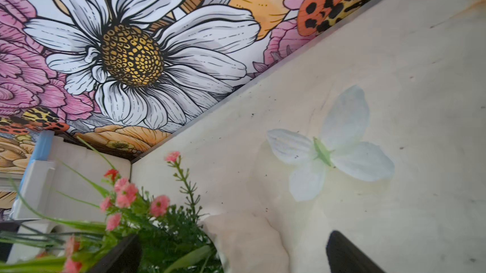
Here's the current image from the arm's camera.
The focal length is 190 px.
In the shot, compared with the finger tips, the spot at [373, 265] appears lower.
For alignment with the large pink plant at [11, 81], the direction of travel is left.
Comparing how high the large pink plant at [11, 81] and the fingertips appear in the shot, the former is higher.
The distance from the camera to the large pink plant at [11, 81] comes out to 256 mm.
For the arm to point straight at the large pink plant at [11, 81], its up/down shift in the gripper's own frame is 31 mm up.
